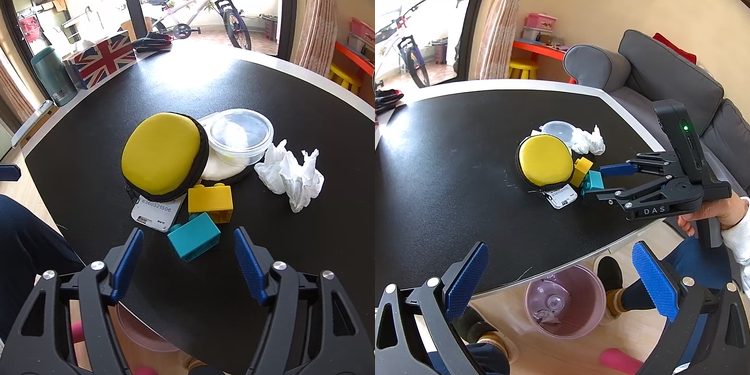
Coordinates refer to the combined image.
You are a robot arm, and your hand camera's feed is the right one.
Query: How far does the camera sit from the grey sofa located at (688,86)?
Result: 77.2 centimetres
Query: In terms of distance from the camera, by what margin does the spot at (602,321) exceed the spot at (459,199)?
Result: 29.2 centimetres
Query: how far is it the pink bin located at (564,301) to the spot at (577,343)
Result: 17.7 centimetres
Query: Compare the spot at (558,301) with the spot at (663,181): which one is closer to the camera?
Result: The spot at (663,181)
